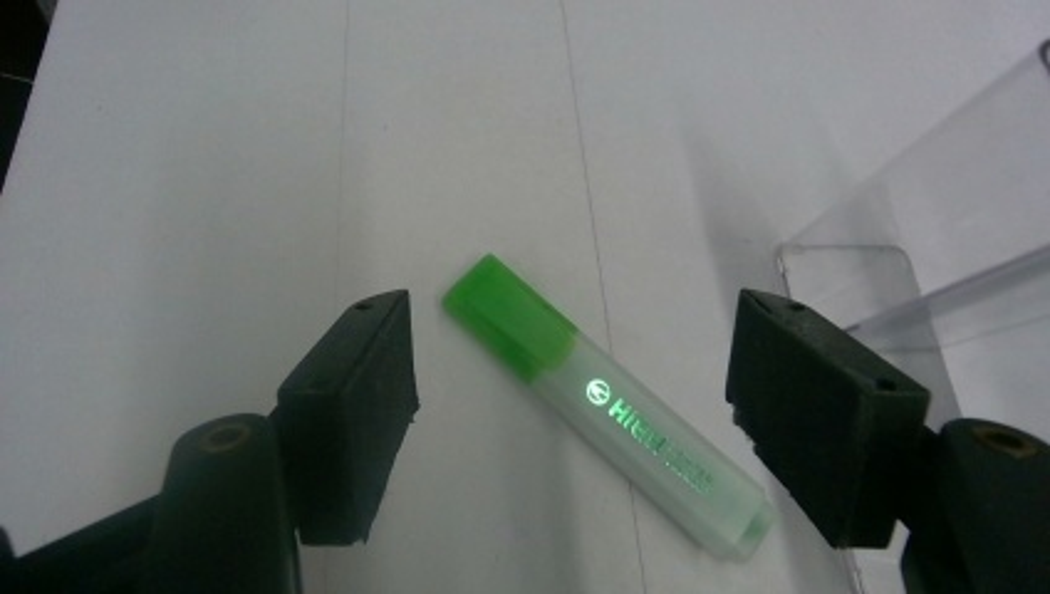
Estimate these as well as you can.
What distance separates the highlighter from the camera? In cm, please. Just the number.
16.3
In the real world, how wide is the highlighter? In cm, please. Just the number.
2.3
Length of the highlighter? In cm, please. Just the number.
12.0
